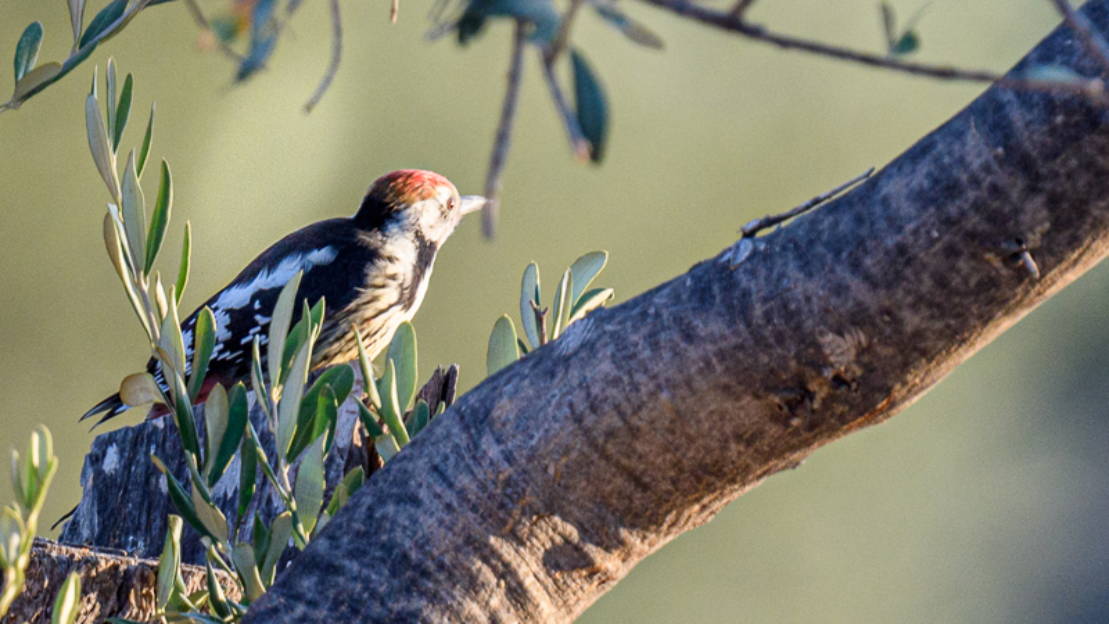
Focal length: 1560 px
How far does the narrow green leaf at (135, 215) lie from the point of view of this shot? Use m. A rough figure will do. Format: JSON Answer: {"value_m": 0.55}
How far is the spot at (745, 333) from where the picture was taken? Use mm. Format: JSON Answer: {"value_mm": 469}
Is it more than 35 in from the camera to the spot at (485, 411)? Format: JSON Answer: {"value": false}
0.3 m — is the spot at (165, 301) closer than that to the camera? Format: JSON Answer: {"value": false}
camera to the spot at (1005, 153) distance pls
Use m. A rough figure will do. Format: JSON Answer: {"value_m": 0.45}
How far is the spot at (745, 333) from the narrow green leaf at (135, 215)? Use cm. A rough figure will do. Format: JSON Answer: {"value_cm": 22}
